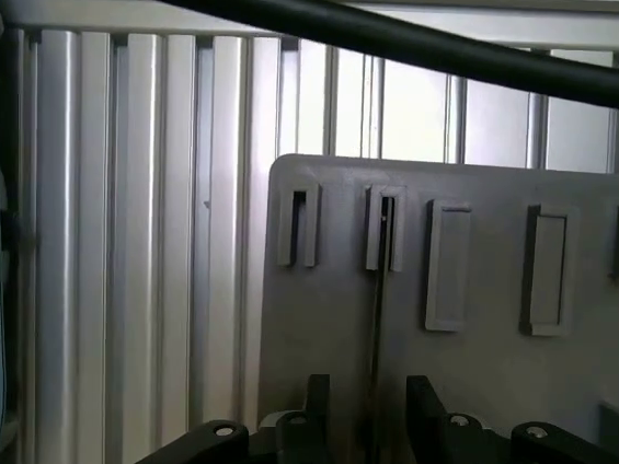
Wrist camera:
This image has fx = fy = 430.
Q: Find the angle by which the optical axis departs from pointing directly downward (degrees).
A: 3 degrees
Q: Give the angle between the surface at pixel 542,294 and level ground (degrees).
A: 5 degrees
